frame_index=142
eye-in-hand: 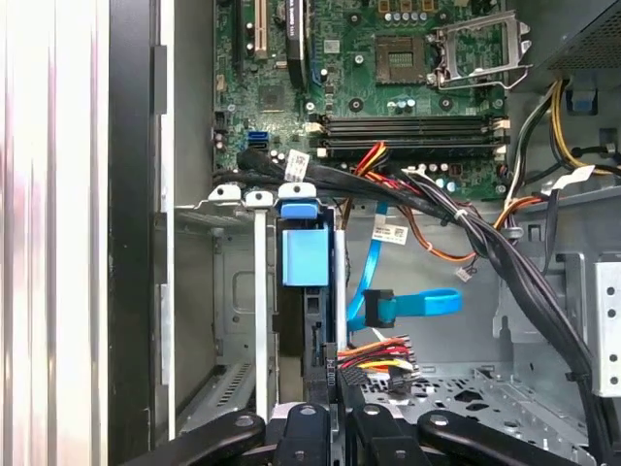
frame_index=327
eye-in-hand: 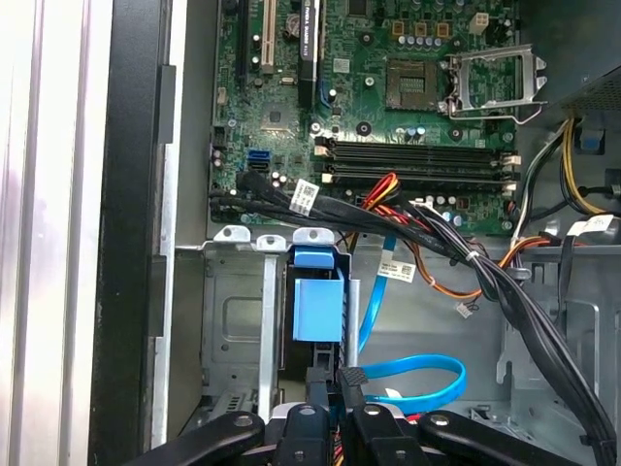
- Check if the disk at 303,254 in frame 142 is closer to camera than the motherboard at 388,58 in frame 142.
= yes
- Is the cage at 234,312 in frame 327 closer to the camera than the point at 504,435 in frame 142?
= no
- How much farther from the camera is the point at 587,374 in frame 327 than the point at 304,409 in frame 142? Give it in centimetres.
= 11.3
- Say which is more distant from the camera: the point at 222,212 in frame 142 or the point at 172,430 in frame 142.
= point at 222,212 in frame 142
